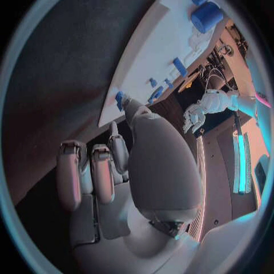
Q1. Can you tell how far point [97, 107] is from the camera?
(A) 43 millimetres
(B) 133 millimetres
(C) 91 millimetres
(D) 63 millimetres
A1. B

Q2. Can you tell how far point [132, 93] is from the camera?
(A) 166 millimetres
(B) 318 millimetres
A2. A

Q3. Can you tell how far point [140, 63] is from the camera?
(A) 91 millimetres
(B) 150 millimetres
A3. A

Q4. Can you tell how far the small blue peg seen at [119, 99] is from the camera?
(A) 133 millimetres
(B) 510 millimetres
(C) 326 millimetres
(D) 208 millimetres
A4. A

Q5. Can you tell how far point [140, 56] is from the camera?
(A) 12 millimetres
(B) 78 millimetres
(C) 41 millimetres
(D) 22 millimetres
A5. B

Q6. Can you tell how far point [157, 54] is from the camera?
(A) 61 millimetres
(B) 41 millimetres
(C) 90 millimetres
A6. C

